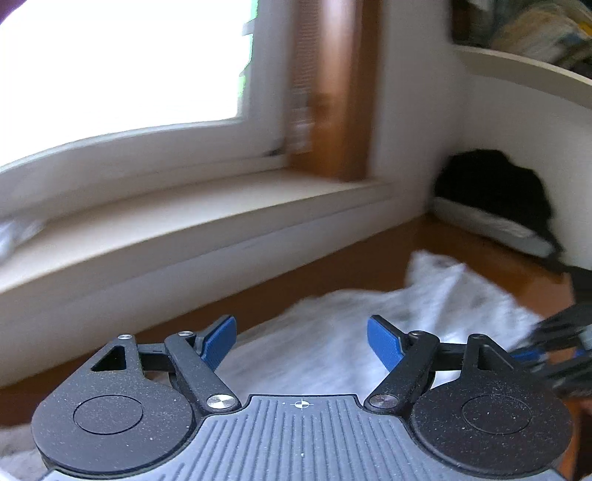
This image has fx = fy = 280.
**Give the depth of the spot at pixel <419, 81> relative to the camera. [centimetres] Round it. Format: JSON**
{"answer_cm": 42}

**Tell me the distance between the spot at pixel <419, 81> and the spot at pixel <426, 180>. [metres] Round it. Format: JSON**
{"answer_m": 0.23}

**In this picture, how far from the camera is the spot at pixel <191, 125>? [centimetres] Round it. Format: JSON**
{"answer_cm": 30}

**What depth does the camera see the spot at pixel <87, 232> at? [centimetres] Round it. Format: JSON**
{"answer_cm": 19}

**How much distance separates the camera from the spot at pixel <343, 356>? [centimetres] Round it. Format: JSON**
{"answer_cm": 22}

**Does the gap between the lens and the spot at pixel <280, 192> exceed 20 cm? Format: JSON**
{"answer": true}

